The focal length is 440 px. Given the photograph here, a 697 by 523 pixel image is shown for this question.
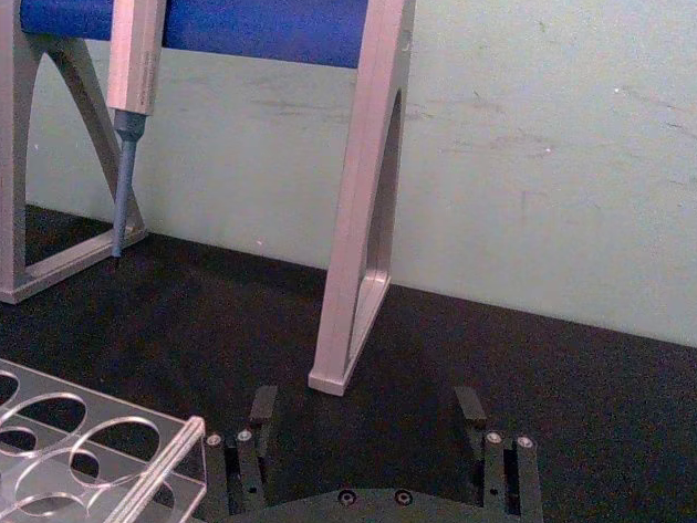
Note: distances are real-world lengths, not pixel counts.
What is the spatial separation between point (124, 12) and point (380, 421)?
296 mm

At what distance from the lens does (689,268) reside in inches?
14.59

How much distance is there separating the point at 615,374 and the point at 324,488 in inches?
9.99

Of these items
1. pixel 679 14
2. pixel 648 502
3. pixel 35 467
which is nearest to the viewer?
pixel 35 467

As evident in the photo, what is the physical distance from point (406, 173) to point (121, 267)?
0.291 m

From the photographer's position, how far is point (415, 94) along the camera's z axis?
0.373 meters

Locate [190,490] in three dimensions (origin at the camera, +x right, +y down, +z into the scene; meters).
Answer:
(-0.070, 0.102, 0.191)

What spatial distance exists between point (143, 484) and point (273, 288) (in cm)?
27.4

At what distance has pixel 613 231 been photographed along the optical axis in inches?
14.76

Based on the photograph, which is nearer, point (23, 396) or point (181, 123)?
point (23, 396)

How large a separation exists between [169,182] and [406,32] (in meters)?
0.320

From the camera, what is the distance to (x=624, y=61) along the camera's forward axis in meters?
0.325

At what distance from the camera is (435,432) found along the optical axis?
0.906 feet

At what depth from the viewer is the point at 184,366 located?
30.8cm

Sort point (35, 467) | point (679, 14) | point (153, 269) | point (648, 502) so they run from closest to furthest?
1. point (35, 467)
2. point (648, 502)
3. point (679, 14)
4. point (153, 269)

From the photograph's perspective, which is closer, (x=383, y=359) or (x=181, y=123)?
(x=383, y=359)

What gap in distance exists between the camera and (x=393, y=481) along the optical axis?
0.242m

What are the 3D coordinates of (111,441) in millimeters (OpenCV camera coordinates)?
(-135, 103, 245)

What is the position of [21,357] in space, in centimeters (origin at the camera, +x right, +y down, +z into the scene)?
(-22.8, 6.7, 30.0)

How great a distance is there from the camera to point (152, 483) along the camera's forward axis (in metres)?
0.147

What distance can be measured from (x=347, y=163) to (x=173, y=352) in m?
0.190

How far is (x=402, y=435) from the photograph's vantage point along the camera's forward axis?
0.891 feet
